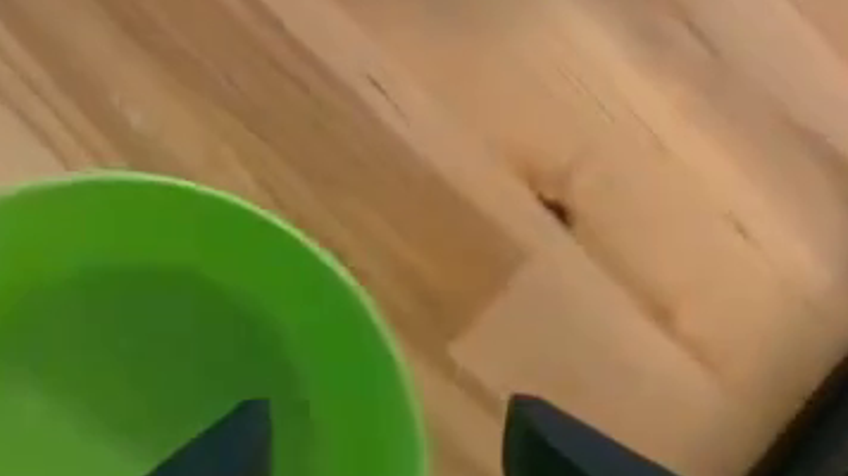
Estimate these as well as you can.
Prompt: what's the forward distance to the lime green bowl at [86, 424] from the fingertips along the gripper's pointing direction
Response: 7 cm.

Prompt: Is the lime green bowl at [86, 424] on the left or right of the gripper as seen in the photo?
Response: Left.

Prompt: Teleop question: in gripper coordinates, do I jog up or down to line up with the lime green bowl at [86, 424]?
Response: Down.

